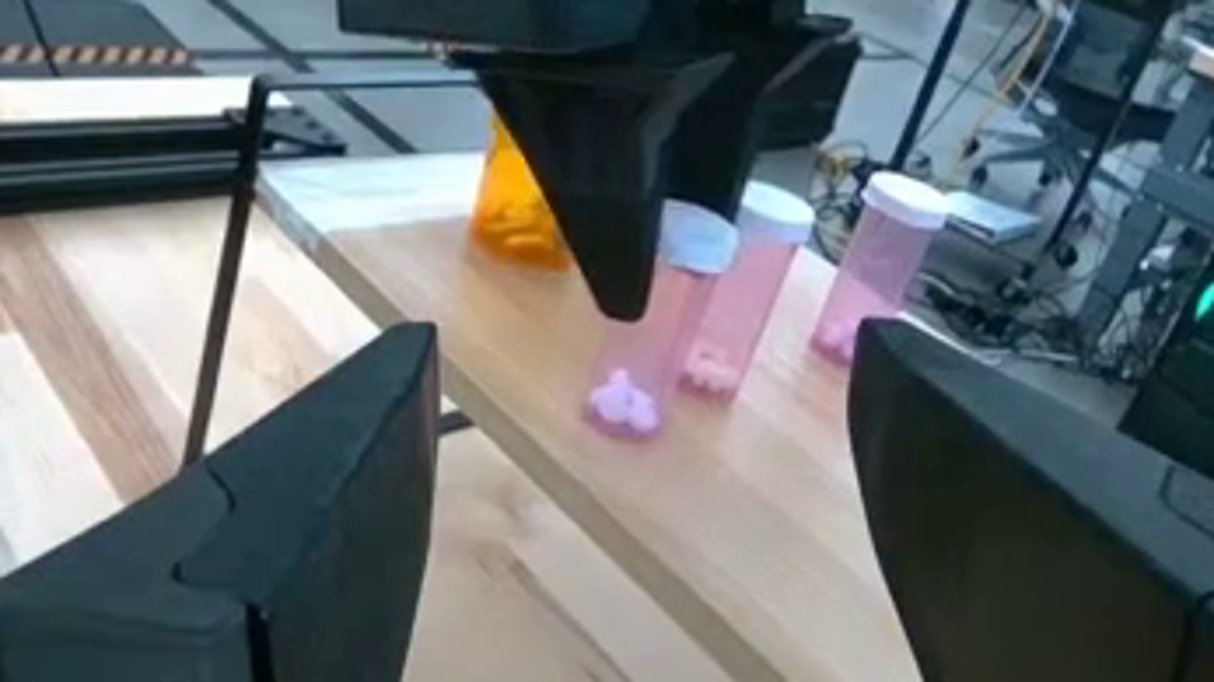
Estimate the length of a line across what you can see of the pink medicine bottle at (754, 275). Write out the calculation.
True size ≈ 6.4 cm
Opposite edges: (711, 395), (784, 195)
Size in the image = √((784 − 711)² + (395 − 195)²) = 213 px
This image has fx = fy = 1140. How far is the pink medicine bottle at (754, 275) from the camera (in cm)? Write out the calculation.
Distance from the camera = focal length × true size ÷ size in the image = 1140 × 6.4 ÷ 213 = 34.3 cm
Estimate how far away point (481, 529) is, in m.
0.479
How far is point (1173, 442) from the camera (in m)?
2.622
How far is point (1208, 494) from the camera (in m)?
0.070
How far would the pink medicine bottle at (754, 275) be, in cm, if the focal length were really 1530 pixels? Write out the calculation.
Distance from the camera = focal length × true size ÷ size in the image = 1530 × 6.4 ÷ 213 = 46.0 cm
